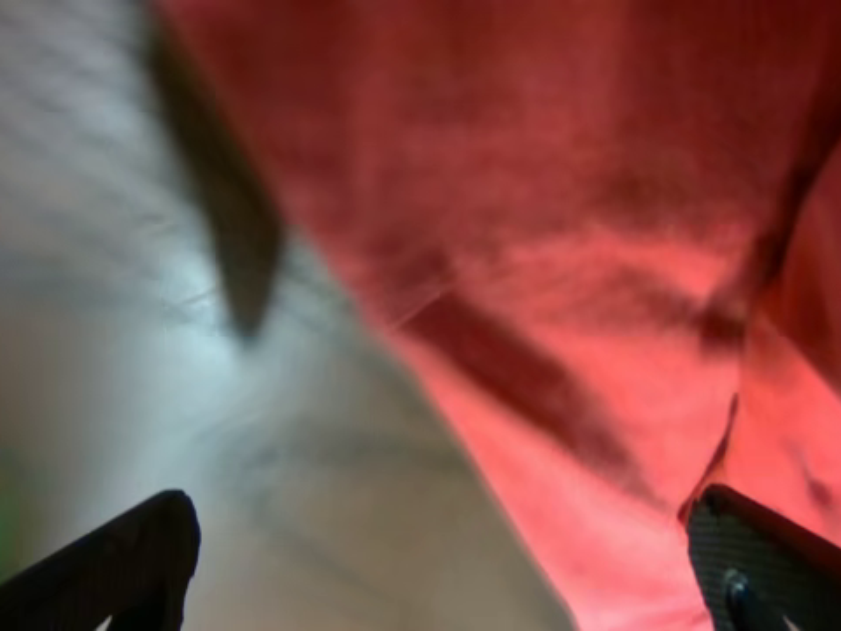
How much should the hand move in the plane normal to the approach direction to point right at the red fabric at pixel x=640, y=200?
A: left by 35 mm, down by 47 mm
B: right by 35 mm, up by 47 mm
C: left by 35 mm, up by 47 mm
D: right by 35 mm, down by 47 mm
B
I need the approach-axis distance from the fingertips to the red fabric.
27 mm.
